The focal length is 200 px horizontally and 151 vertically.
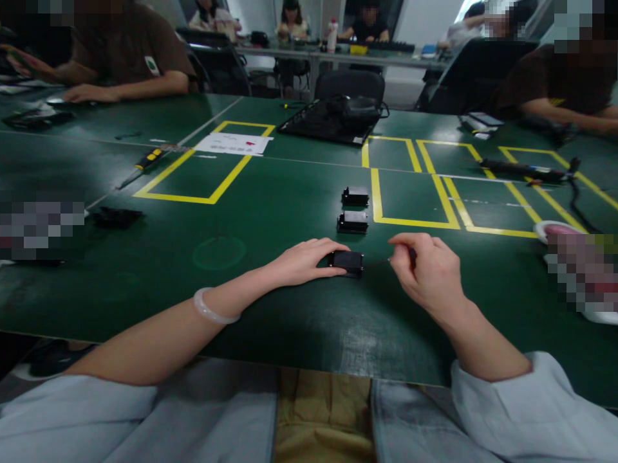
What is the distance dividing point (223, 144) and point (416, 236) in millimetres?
730

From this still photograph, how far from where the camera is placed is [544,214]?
481 millimetres

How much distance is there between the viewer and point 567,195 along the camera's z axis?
54.6 centimetres

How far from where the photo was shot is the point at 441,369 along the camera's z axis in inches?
9.77

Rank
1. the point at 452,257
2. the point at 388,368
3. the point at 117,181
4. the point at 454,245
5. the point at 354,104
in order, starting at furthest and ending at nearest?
the point at 354,104 → the point at 117,181 → the point at 454,245 → the point at 388,368 → the point at 452,257

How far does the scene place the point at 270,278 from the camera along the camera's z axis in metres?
0.28

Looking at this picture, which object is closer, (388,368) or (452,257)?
(452,257)

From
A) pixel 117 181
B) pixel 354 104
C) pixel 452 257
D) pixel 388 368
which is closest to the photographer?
pixel 452 257

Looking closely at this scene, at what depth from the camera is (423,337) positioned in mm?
275

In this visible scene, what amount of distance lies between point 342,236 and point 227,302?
251 millimetres

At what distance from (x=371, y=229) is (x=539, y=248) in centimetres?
35.4

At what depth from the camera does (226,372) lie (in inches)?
12.16

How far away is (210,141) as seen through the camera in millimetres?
699

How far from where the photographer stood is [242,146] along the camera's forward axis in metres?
0.68

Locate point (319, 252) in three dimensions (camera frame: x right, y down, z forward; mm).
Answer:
(16, 42, 306)

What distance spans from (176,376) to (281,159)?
0.66 meters

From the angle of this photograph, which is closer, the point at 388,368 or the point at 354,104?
the point at 388,368

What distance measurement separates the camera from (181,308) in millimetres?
246

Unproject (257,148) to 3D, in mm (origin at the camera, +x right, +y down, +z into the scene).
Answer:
(-160, -347, 663)

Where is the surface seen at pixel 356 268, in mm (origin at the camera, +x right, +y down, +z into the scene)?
(79, 81, 330)

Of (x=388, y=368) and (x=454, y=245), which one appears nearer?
(x=388, y=368)

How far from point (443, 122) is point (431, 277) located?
7.115 ft

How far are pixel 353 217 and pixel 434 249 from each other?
21.3 cm
